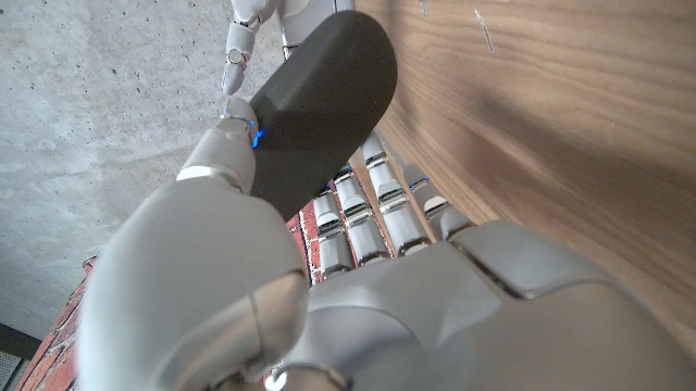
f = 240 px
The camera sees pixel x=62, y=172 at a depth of 712 millimetres.
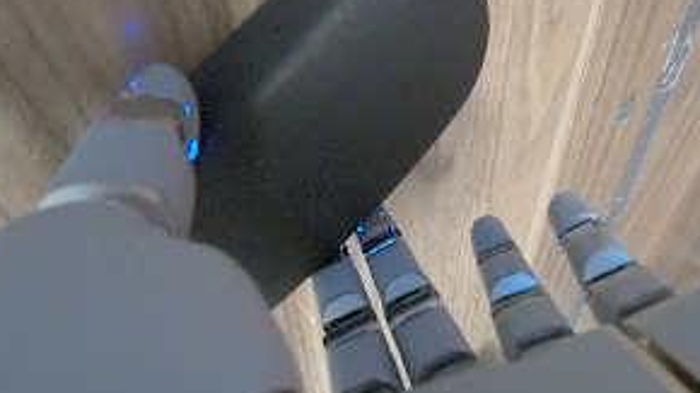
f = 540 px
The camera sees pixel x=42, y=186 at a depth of 153 millimetres.
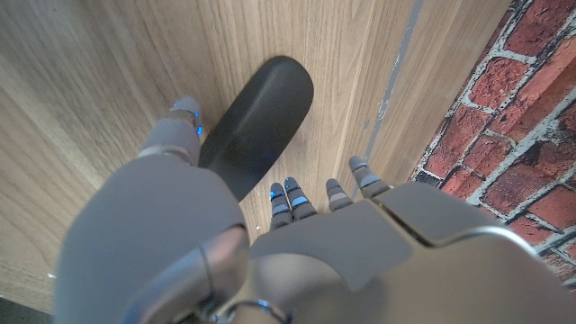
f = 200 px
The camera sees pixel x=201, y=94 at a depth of 164 millimetres.
